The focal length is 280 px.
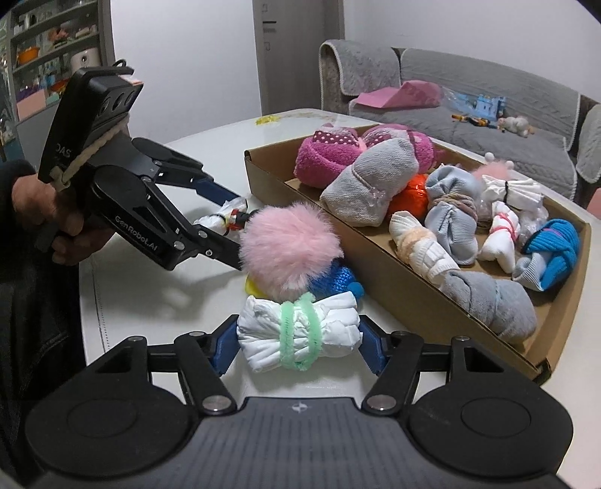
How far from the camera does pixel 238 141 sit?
48.8cm

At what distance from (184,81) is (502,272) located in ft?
5.280

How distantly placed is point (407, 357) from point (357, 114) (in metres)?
1.408

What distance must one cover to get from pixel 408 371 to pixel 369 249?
104 millimetres

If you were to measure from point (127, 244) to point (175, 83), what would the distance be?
4.591ft

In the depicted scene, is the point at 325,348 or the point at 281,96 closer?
the point at 325,348

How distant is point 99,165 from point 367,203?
0.201m

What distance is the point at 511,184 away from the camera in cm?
20.0

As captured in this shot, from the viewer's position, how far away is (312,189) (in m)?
0.300

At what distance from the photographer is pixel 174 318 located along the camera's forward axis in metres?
0.172

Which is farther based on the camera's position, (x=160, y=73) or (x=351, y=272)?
(x=160, y=73)

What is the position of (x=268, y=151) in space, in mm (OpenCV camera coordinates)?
(-34, -118, 300)

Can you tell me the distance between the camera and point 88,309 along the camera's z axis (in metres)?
0.178

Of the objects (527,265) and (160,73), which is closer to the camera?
(527,265)

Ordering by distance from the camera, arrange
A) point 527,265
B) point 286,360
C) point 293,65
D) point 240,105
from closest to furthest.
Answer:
point 286,360
point 527,265
point 240,105
point 293,65

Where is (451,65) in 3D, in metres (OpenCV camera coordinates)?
(0.889, -1.112, 1.164)

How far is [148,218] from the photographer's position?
6.03 inches

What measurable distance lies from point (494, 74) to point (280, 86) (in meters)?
1.373

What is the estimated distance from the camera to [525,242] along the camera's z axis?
180 millimetres

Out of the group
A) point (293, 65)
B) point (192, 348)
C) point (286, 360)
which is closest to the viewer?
point (192, 348)

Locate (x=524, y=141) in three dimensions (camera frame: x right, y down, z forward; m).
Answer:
(0.936, -0.479, 0.805)

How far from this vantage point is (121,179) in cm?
15.3

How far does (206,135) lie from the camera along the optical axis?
551 mm
